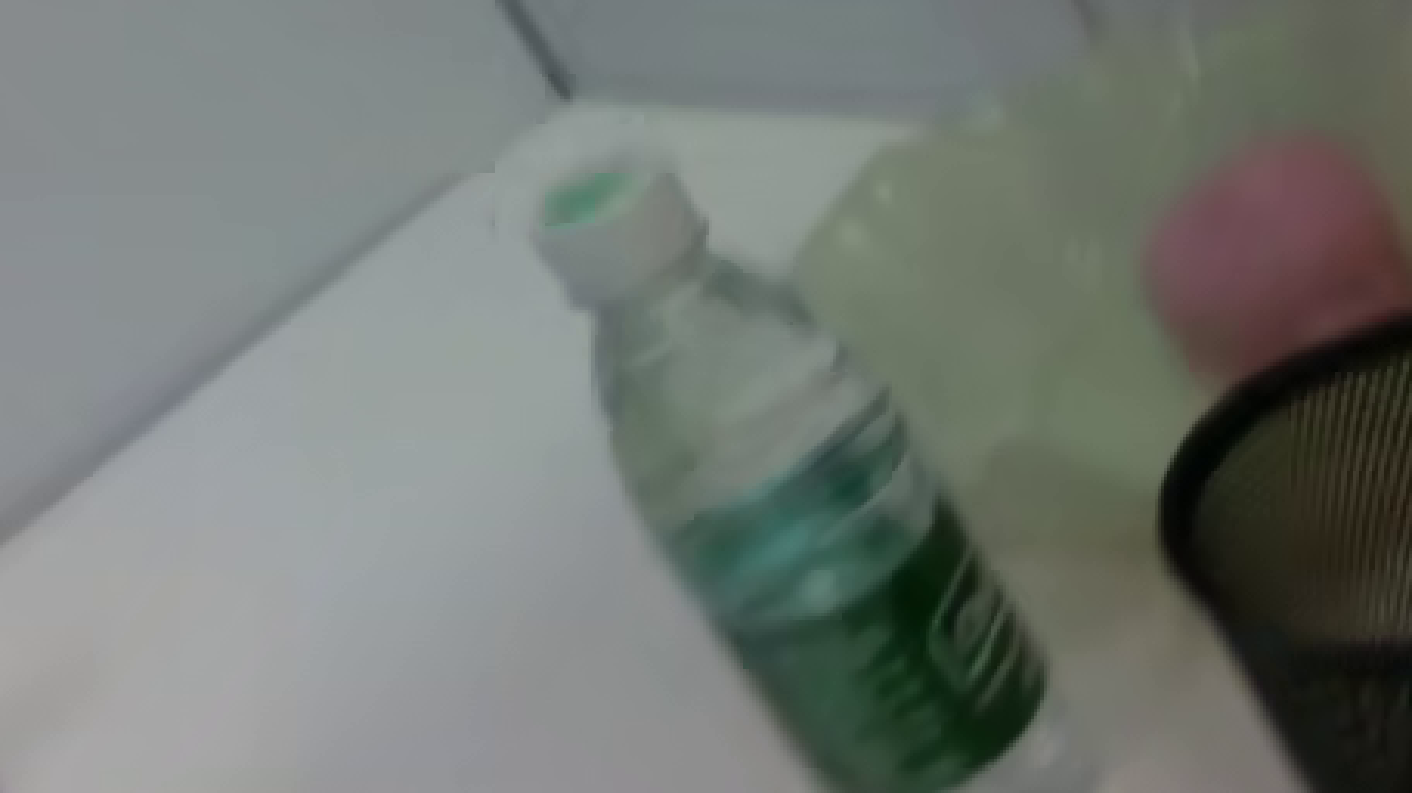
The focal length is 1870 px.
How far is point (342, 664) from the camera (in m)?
0.608
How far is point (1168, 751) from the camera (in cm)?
39.3
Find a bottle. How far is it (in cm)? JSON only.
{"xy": [791, 543], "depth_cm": 36.2}
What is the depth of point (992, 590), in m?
0.382
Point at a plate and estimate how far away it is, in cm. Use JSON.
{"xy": [1054, 252], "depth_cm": 56.6}
